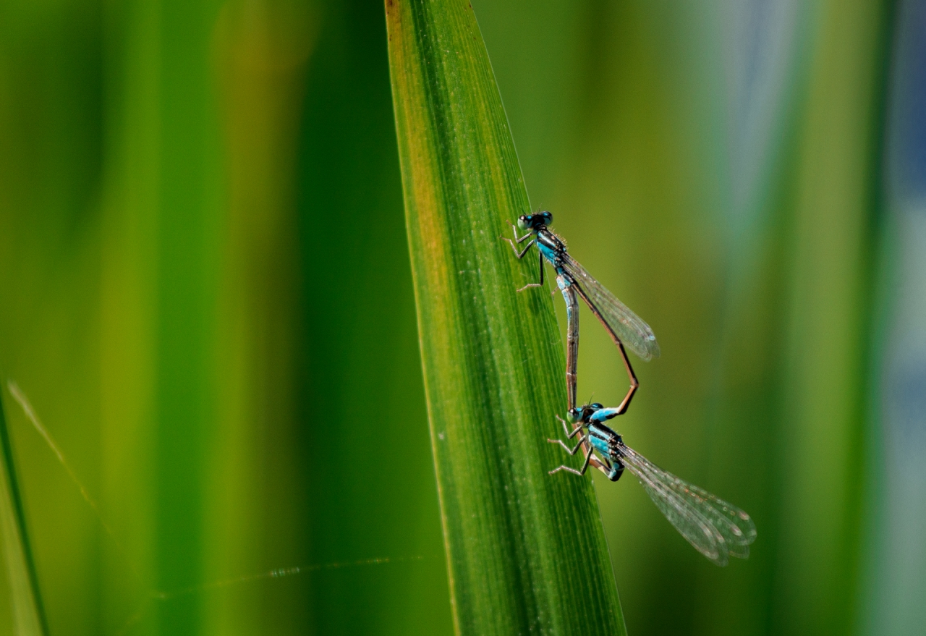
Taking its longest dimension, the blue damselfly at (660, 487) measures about 29mm.
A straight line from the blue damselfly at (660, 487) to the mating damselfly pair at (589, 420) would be 13mm long.
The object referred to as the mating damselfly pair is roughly 51mm long.
